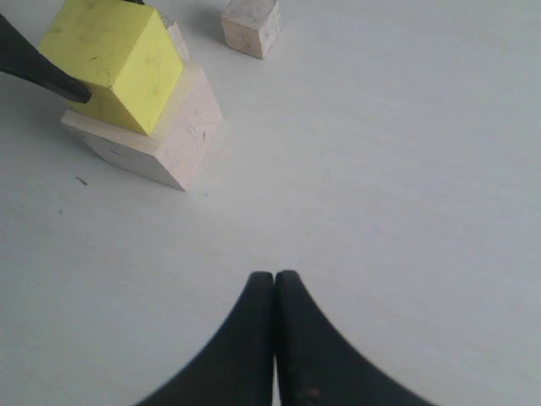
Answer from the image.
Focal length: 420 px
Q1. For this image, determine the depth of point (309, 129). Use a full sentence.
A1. The range from the camera to point (309, 129) is 374 millimetres.

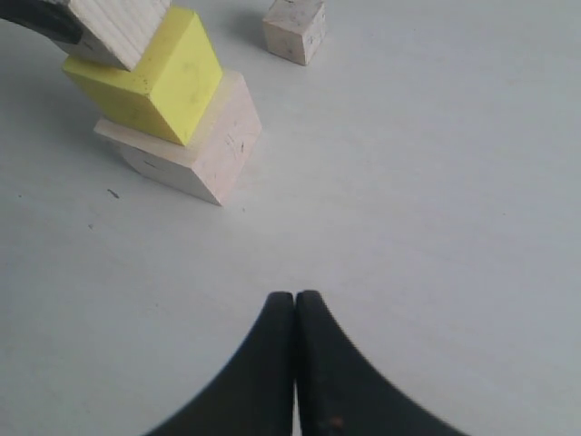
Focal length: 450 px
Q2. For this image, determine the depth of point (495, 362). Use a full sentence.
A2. The range from the camera to point (495, 362) is 301 millimetres.

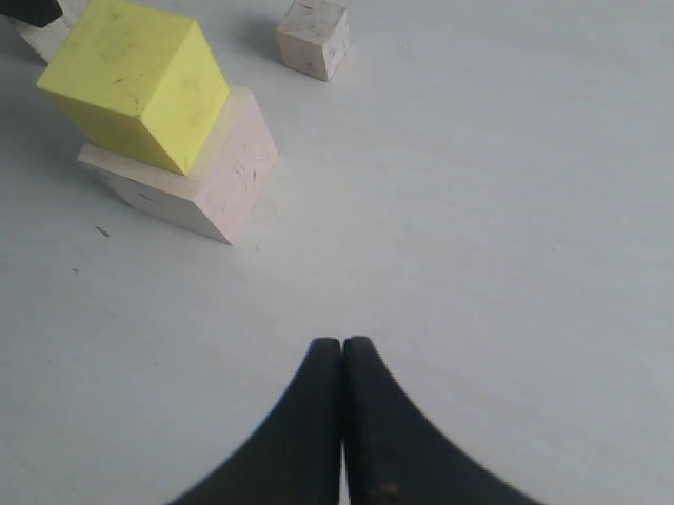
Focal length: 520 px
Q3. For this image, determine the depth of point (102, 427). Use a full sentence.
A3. The range from the camera to point (102, 427) is 331 millimetres.

